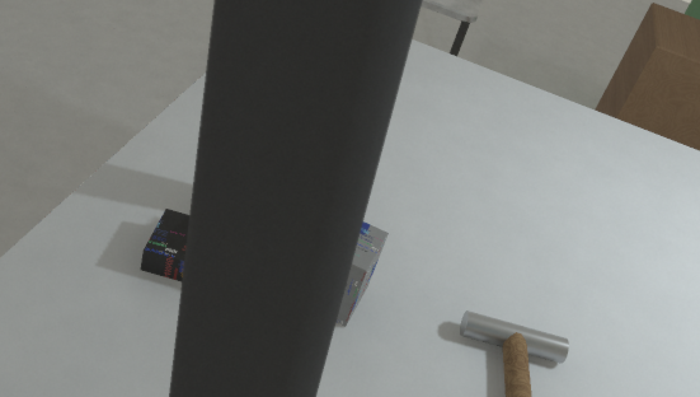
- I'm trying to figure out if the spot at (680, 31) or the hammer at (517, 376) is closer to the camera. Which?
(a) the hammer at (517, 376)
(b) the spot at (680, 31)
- (a)
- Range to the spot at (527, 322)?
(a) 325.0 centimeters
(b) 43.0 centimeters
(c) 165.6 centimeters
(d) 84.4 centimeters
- (d)
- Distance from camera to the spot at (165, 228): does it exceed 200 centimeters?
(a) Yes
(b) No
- (b)
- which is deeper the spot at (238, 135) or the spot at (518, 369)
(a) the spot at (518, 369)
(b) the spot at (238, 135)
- (a)
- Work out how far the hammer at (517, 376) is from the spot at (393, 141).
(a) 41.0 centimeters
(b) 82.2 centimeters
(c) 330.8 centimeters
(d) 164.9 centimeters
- (a)
